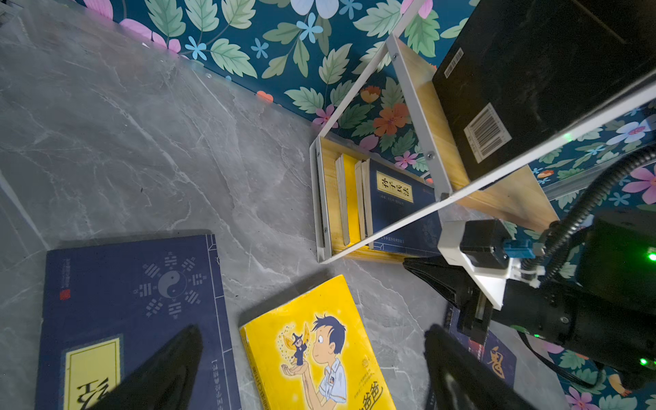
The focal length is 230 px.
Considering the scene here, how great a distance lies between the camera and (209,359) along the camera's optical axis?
0.217 meters

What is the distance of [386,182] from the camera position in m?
0.363

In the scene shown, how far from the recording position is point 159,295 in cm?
21.5

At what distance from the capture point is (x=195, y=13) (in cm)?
33.6

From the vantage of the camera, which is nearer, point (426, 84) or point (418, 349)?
point (426, 84)

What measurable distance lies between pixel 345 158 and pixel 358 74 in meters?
0.158

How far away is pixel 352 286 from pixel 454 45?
12.09 inches

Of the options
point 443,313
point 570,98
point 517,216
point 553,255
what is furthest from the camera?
point 443,313

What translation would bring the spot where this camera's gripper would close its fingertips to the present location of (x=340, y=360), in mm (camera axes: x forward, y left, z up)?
(185, -33, -124)

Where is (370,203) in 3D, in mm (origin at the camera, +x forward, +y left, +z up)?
(333, -82, 6)

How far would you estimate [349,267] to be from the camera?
1.191 feet

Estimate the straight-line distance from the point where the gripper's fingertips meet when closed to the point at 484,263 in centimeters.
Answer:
17.8

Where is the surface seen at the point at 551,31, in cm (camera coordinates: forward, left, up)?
(15.5, -16.1, 11.1)

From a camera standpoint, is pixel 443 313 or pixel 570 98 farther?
pixel 443 313

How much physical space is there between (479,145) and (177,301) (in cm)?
30.7

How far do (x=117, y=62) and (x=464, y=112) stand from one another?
1.376 feet

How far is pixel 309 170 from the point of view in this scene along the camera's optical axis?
40.3 cm

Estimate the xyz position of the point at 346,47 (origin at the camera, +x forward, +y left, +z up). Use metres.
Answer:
(0.379, -0.053, 0.248)

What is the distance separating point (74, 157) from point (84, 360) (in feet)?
0.601

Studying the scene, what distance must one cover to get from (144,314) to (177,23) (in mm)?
380

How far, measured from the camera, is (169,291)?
0.221m

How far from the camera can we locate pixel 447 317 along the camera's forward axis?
0.428m

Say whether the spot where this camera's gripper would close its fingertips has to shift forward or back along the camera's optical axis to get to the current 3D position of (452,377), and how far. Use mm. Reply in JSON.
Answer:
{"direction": "back", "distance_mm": 18}

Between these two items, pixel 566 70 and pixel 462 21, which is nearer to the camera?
pixel 566 70

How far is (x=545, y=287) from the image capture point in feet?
0.723

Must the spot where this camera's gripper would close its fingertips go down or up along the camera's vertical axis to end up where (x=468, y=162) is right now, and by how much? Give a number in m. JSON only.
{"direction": "up", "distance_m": 0.089}

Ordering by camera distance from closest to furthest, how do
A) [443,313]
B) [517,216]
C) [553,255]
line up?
[553,255], [517,216], [443,313]
